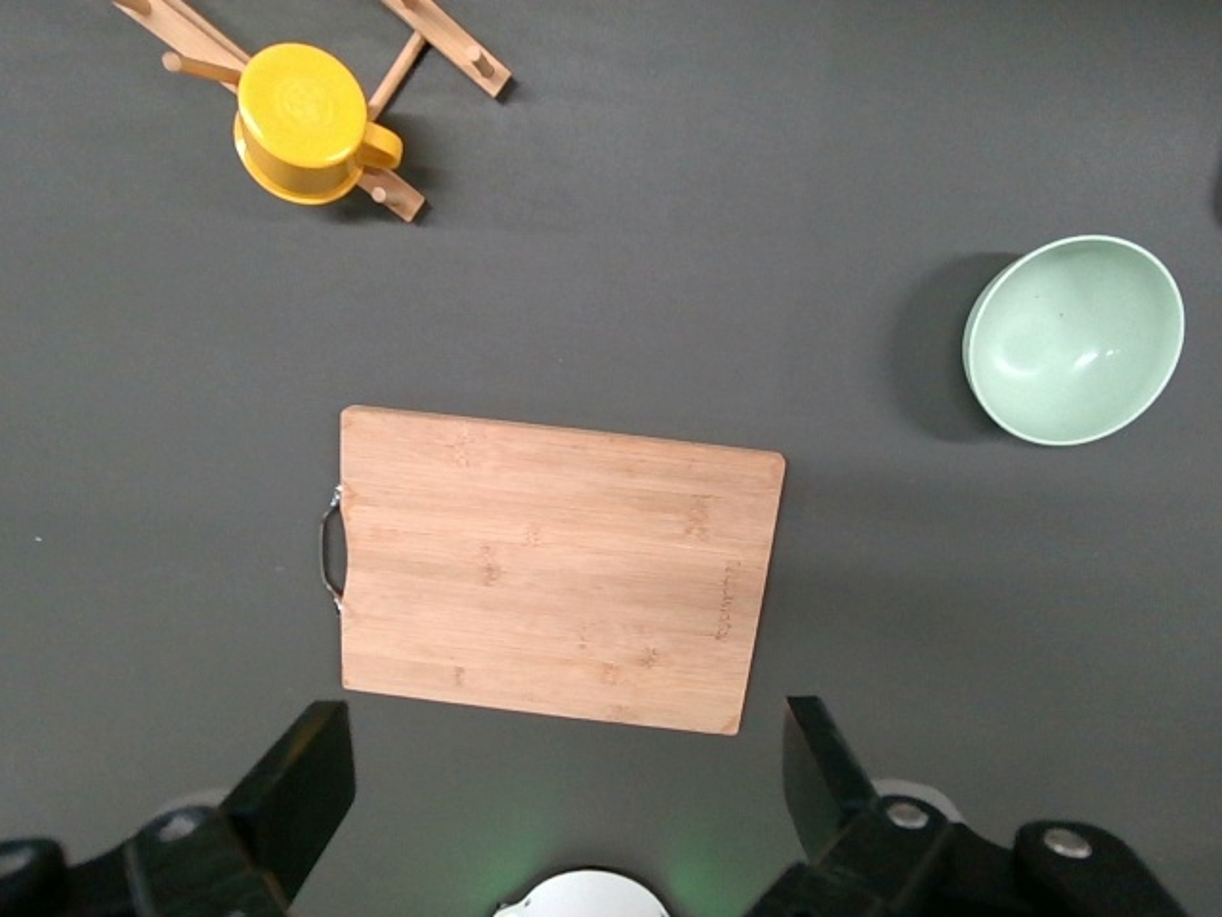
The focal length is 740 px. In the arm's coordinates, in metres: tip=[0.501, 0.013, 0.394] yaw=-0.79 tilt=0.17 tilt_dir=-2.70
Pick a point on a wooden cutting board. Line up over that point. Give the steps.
Wooden cutting board: pixel (541, 568)
Where the gripper would land: (632, 419)
Error right in the picture ≈ -0.072 m
Error up in the picture ≈ -0.113 m
Picture right, in the arm's axes = (cos(yaw), sin(yaw)) = (cos(-0.79), sin(-0.79)) = (0.704, -0.710)
Picture up, in the arm's axes = (-sin(yaw), cos(yaw)) = (0.710, 0.704)
Move = error right · picture right + error up · picture up = -0.072 · (0.704, -0.710) + (-0.113) · (0.710, 0.704) = (-0.131, -0.028) m
Target = tip + move = (0.501, 0.013) + (-0.131, -0.028) = (0.370, -0.015) m
Distance to move = √((-0.131)² + (-0.028)²) = 0.134 m
Lined up to begin with (within 0.02 m)? 0.134 ≥ 0.02, so no
